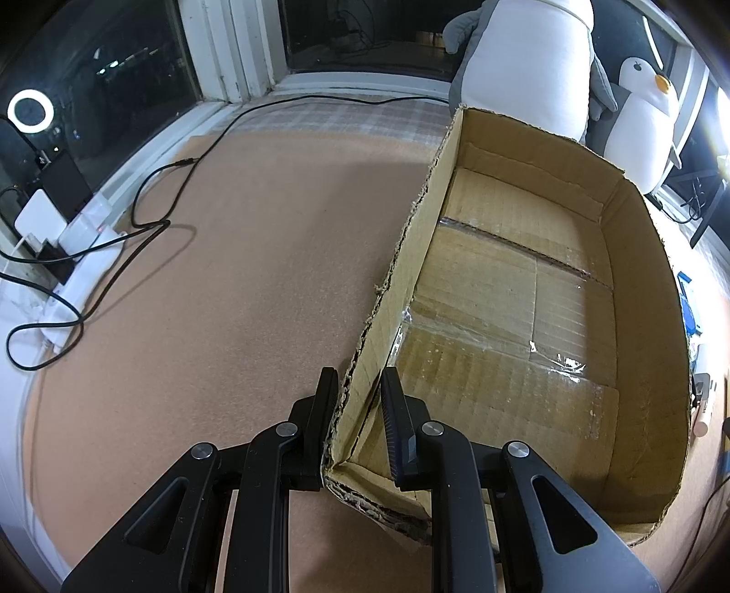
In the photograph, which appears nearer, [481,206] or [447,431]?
[447,431]

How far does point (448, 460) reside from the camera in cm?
6.4

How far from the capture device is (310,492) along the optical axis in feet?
0.365

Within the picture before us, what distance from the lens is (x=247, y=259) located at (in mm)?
179

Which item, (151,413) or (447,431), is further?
(151,413)

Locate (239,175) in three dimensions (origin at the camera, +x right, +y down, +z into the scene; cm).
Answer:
(-11.6, -12.2, 23.1)

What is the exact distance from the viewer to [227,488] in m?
0.062

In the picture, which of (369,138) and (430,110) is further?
(430,110)

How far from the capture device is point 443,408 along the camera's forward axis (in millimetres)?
124

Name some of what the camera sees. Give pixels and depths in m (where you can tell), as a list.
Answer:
- cardboard box (647,283)
- tan mat (237,283): 0.170 m

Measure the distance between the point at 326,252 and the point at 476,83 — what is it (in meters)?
0.253

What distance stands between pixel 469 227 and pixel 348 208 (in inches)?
3.50

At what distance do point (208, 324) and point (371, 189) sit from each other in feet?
0.511

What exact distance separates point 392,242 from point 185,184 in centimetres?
22.5

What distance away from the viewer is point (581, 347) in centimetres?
13.4

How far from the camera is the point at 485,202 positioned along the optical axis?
7.63 inches

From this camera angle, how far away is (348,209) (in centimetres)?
19.9

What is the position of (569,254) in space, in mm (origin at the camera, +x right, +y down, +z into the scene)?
(159, -37, 168)
